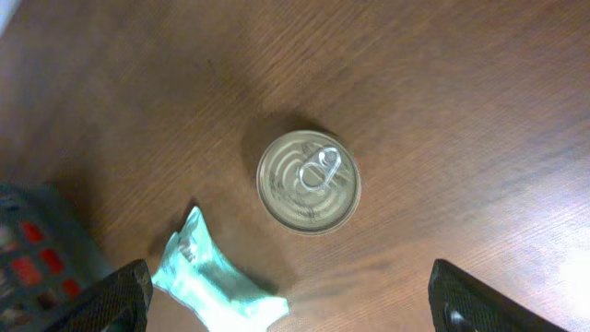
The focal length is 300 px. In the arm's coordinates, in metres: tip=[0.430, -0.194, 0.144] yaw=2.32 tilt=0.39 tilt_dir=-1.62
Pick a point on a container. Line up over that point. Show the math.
Container: pixel (308, 176)
Where the gripper would land: (340, 189)
Gap right in the image ≈ -0.023 m
Gap up in the image ≈ 0.008 m
Image right, in the arm's axes = (cos(yaw), sin(yaw)) = (cos(2.32), sin(2.32)) = (-0.681, 0.732)
Image up, in the arm's axes = (-sin(yaw), cos(yaw)) = (-0.732, -0.681)
Move = gap right × image right + gap up × image up = -0.023 × (-0.681, 0.732) + 0.008 × (-0.732, -0.681) = (0.010, -0.022) m
Goal = tip + move = (0.430, -0.194) + (0.010, -0.022) = (0.440, -0.216) m
Distance to move = √(0.010² + (-0.022)²) = 0.024 m
Lined up already (within 0.02 m)? 0.024 ≥ 0.02, so no
